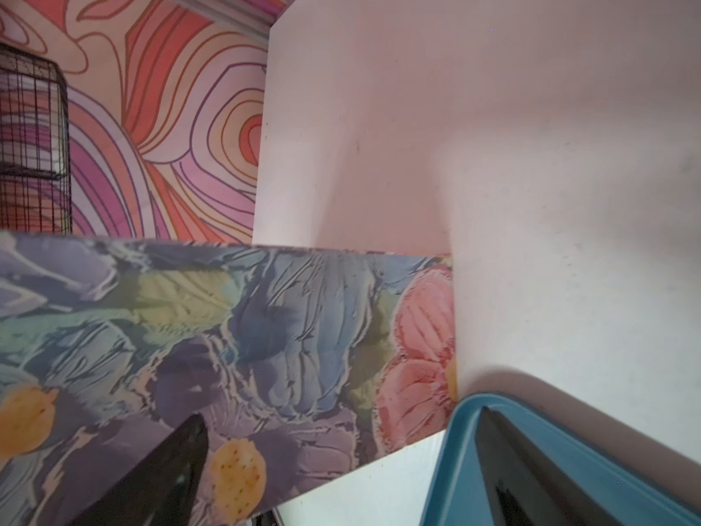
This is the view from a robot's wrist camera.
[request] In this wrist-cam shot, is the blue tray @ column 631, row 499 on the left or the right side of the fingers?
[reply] right
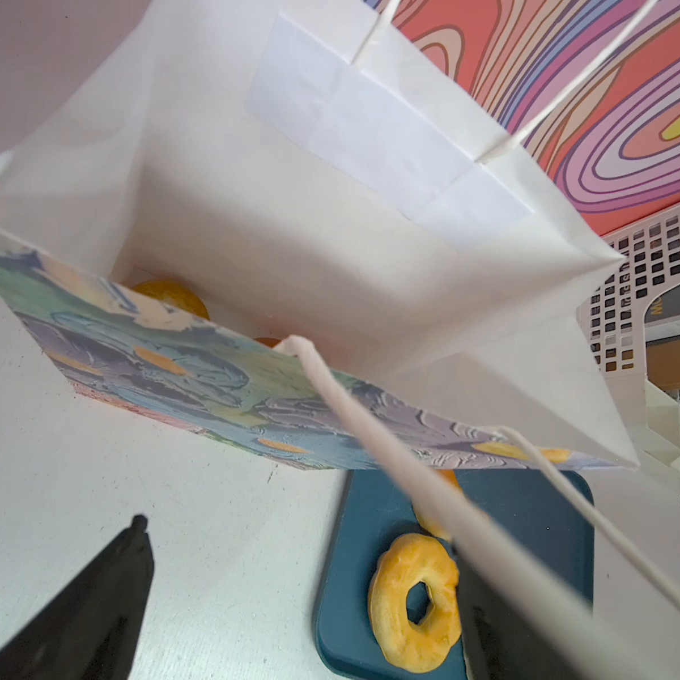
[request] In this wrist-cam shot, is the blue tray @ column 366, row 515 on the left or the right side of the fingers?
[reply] right
